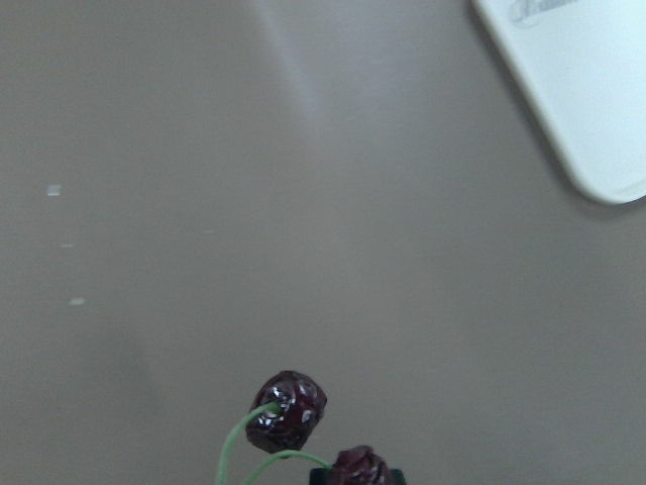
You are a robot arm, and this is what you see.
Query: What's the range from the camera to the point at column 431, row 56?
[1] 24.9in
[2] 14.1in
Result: [2]
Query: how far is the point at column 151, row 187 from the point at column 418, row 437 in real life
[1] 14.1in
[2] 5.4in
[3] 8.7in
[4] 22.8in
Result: [3]
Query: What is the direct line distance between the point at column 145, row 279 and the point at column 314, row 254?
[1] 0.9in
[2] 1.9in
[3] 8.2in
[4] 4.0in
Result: [4]
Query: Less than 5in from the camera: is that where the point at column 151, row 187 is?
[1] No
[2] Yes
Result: [1]
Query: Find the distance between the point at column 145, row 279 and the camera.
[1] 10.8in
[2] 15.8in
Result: [1]
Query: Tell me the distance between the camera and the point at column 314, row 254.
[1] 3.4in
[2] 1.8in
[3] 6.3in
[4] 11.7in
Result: [4]
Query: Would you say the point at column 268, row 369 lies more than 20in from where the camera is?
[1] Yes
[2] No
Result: [2]
